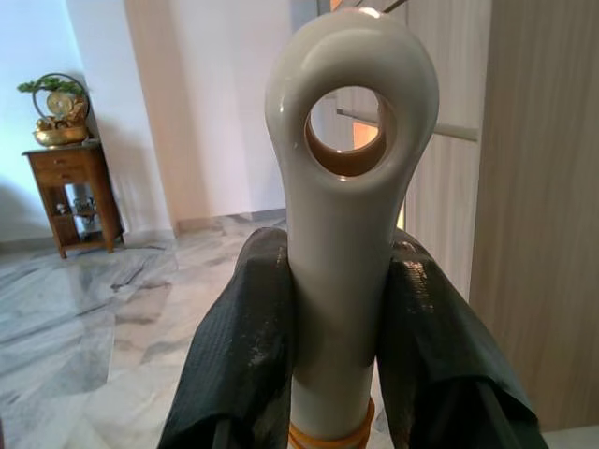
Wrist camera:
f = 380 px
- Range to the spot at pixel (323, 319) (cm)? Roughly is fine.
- The spot at pixel (323, 319) sits about 7 cm away.
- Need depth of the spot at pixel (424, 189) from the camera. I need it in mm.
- 948 mm from the camera.
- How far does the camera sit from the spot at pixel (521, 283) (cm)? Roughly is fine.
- It's about 79 cm away.
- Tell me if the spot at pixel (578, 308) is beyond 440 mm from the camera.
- yep
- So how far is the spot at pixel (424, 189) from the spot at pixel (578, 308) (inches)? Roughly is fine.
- approx 17 in
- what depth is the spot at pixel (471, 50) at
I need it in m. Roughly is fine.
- It's roughly 0.69 m from the lens.
